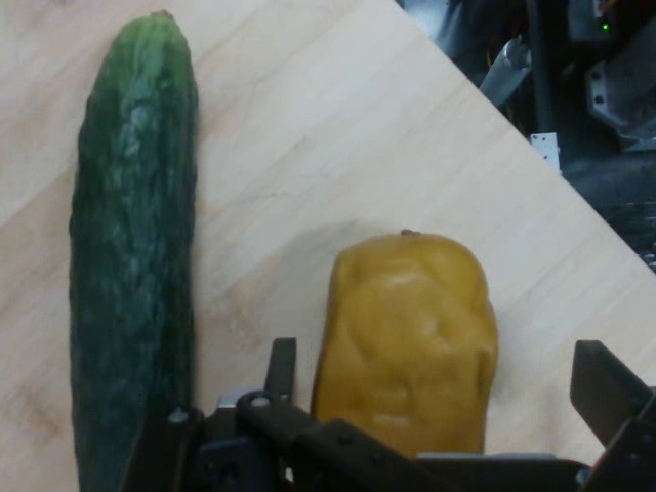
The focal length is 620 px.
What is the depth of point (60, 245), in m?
0.23
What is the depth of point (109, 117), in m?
0.19
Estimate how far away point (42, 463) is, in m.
0.22
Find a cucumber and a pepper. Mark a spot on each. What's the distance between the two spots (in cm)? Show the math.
Cucumber: at (130, 228), depth: about 18.6 cm
Pepper: at (406, 366), depth: about 17.8 cm
Offset in the image plane: about 9.1 cm
Depth offset = 18.6 - 17.8 = 0.8 cm
Distance = sqrt(offset in the image plane^2 + depth offset^2) = sqrt(9.1^2 + 0.8^2) = 9.1 cm
